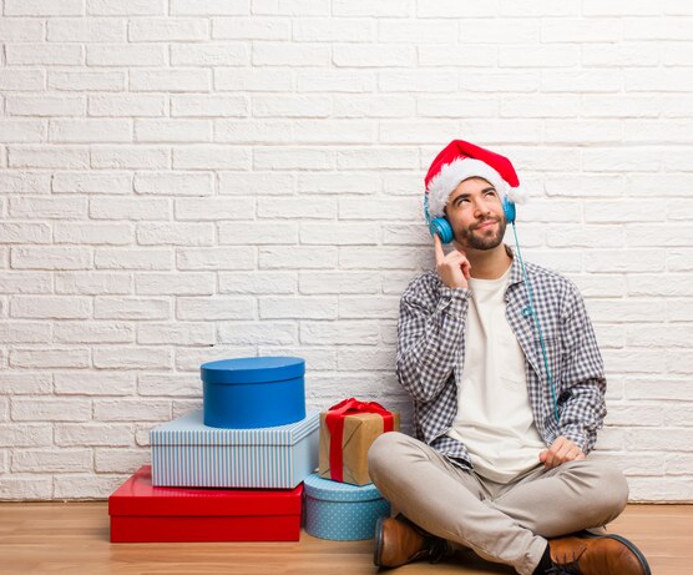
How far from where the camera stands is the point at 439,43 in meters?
2.50

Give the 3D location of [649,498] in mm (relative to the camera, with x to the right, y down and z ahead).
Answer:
(968, 672, 2481)

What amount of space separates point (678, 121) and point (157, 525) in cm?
199

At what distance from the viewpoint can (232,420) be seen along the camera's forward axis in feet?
7.27

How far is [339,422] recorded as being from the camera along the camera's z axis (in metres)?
2.22

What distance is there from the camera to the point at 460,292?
2189 mm

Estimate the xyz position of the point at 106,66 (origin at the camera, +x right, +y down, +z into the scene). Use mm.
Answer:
(-769, -707, 2533)

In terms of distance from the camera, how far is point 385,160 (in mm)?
2512

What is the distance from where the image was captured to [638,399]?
2486 millimetres

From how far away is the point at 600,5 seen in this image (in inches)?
97.5

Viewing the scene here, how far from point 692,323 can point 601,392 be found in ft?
1.54

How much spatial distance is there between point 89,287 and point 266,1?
1077 millimetres

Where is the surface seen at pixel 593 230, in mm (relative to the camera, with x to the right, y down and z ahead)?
(789, -183, 2492)

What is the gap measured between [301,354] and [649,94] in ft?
4.55

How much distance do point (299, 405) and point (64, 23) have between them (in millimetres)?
1433

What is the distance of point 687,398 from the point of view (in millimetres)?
2480

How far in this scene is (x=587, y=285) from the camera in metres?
2.49

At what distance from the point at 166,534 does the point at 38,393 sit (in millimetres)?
724
